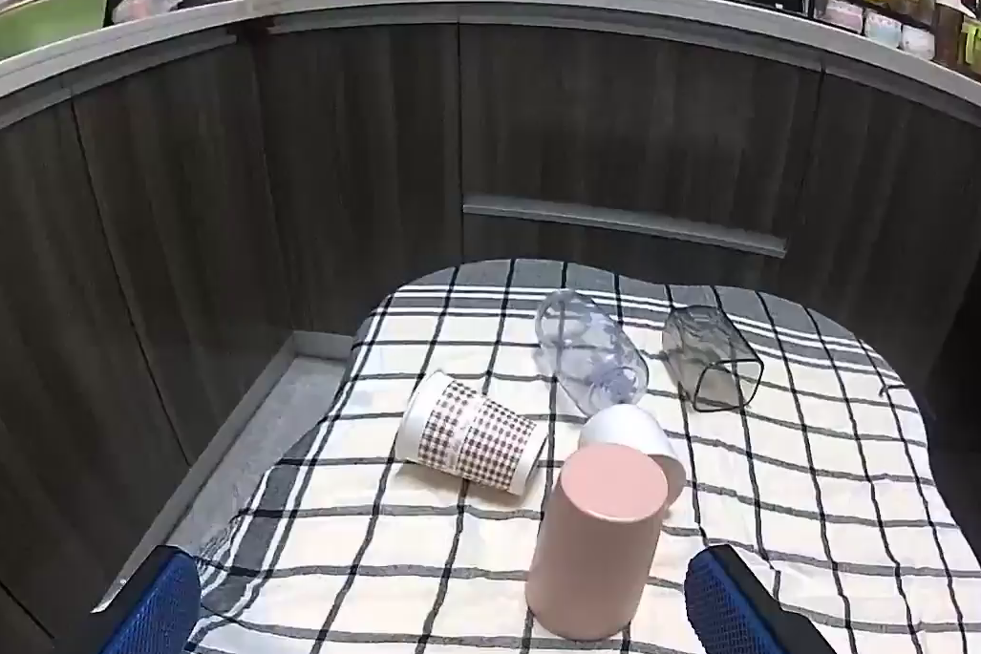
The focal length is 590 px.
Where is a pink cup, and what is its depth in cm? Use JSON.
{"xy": [605, 504], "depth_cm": 27.6}
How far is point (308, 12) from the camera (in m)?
0.841
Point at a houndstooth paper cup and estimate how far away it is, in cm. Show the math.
Location: (457, 431)
Edge pixels: (407, 409), (533, 467)
Span in pixels = √((533 − 407)² + (467 − 409)²) = 139 px
Physical span ≈ 9.4 cm
Depth = focal length × physical span / span in pixels = 590 × 9.4 / 139 = 39.9 cm
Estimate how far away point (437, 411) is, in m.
0.399
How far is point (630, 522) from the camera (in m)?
0.267
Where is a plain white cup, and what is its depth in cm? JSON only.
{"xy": [637, 422], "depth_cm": 38.2}
